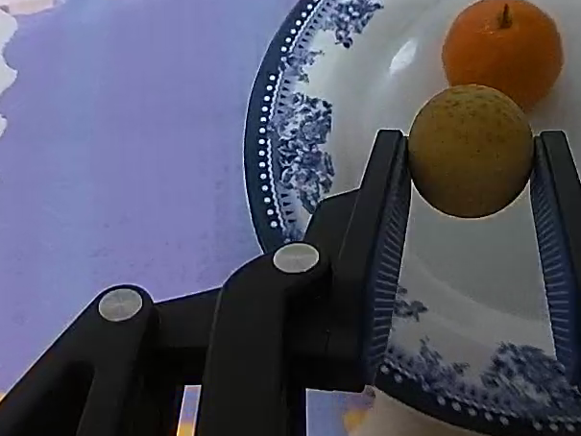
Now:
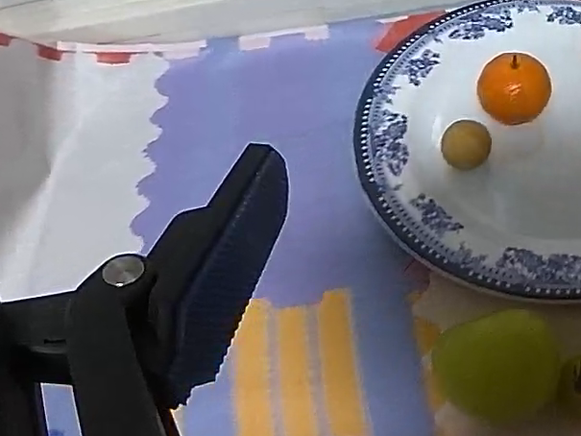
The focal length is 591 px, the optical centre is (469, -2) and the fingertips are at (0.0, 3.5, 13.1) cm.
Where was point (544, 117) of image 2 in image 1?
[554, 101]
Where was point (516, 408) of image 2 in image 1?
out of view
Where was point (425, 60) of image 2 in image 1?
[362, 3]
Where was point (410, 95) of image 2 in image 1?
[336, 65]
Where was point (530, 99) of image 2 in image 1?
[531, 72]
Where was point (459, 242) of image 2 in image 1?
[419, 340]
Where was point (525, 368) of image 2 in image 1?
out of view
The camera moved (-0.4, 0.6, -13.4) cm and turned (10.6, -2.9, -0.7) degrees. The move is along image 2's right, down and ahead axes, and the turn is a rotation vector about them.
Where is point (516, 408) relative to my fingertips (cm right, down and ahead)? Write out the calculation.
Same point in image 1: out of view, so can't triangulate
Depth by eye ≈ 18.0 cm
Right of the camera ≈ 1.7 cm
Down from the camera ≈ 15.2 cm
From the fingertips = (right, down, depth) − fingertips = (1.7, 15.2, 18.0) − (0.0, 3.5, 13.1) = (1.7, 11.7, 4.9) cm
Between the fingers? no
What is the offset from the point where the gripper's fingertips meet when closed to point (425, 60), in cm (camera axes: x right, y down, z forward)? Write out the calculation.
Same point in image 1: (362, 3)
Lens distortion: small
With the camera's turn undone = (362, 3) rotated by (-10.6, 2.9, 0.7) degrees = (390, 112)
Shift in y = 112 − 60 = 52 px
Pixels from centre = 112 − (-2) = 114 px
Depth = (focal length × move down − pixels from centre × move ahead) ÷ shift = (591 × 0.6 − 114 × (-13.4)) ÷ 52 = (354.6 − (-1527.6)) ÷ 52 = 1882.2 ÷ 52 = 36.2 cm
Right of the camera = (x − centre x) × depth ÷ focal length = (425 − 469) × 36.2 ÷ 591 = -2.7 cm
Down from the camera = (y − centre y) × depth ÷ focal length = (60 − (-2)) × 36.2 ÷ 591 = 3.8 cm
From the fingertips = (right, down, depth) − fingertips = (-2.7, 3.8, 36.2) − (0.0, 3.5, 13.1) = (-2.7, 0.3, 23.1) cm
Between the fingers? no
